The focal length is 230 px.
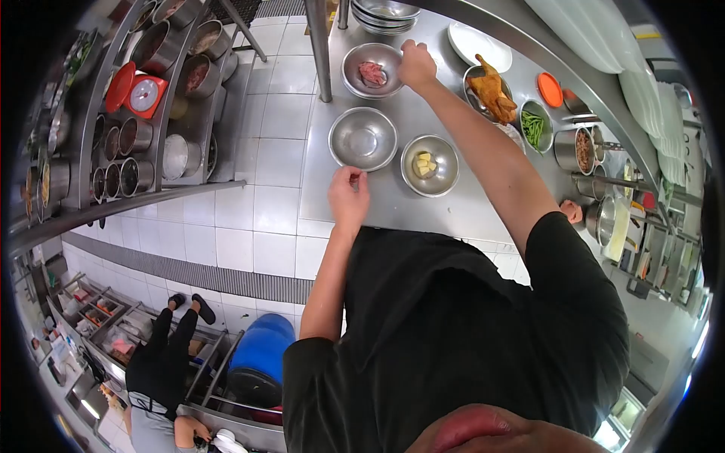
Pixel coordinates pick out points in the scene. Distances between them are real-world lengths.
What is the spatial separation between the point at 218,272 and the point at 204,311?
0.411m

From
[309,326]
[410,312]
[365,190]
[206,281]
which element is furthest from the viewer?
[206,281]

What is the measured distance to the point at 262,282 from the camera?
156.9cm

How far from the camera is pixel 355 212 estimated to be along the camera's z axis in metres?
0.454

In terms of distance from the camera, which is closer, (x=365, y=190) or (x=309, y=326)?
(x=309, y=326)

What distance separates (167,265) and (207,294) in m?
0.449

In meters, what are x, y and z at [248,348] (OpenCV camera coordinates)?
(-0.697, 0.689, 1.157)

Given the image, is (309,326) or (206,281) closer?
(309,326)

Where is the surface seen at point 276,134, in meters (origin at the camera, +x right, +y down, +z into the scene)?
(-0.539, -0.617, 1.276)

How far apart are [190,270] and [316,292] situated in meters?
1.645

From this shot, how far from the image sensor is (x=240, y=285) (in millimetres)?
1544

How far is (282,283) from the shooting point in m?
1.615

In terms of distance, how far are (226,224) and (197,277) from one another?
1.793 ft

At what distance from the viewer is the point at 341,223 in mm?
455

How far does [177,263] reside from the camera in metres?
1.435

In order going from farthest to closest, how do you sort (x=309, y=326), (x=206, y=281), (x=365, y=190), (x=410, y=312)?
1. (x=206, y=281)
2. (x=365, y=190)
3. (x=309, y=326)
4. (x=410, y=312)

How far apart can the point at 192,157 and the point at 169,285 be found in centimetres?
143.9

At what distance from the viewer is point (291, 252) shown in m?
1.512

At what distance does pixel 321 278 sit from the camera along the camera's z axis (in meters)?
0.463

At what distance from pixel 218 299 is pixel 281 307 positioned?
1.773 ft

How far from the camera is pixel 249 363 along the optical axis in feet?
3.486

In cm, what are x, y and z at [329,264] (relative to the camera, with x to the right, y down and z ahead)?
(-7.0, 6.0, 46.2)
